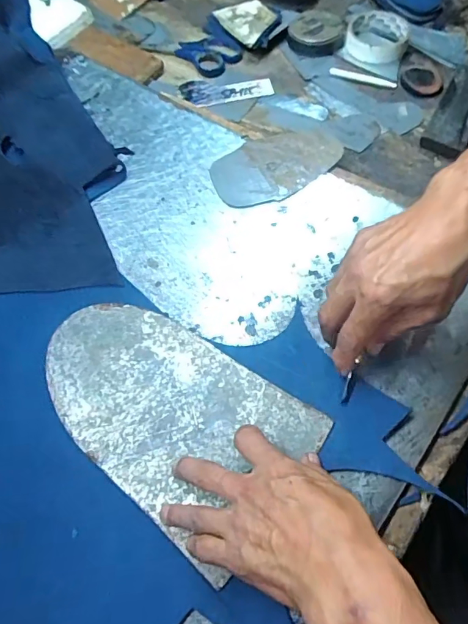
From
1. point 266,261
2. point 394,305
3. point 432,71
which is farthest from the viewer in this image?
point 432,71

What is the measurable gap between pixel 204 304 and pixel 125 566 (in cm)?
22.9

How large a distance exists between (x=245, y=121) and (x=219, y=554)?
1.653 ft

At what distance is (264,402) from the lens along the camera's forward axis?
391 millimetres

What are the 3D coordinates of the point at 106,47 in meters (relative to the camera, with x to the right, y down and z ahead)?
(-0.180, -0.373, 0.647)

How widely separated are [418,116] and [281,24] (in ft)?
0.781

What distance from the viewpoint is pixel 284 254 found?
1.532 feet

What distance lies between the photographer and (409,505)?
1.155 feet

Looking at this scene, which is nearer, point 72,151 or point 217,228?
point 217,228

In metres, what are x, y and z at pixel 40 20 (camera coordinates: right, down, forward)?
(-0.285, -0.429, 0.677)

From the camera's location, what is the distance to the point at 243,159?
531 millimetres

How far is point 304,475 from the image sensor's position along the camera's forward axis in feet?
0.948

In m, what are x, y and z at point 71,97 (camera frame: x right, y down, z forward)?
(-0.195, -0.258, 0.552)

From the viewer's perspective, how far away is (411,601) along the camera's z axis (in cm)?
21.6

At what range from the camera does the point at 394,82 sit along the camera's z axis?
0.611m

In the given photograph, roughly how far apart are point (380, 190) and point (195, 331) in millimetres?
248

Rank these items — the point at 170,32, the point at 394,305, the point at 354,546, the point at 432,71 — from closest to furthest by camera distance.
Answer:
the point at 354,546 → the point at 394,305 → the point at 432,71 → the point at 170,32

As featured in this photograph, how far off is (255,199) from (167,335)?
183mm

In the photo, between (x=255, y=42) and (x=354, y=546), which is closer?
(x=354, y=546)

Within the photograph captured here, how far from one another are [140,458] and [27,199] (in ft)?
1.066

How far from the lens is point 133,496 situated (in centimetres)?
36.5

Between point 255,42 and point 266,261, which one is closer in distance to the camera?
point 266,261

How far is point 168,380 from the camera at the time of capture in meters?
0.407
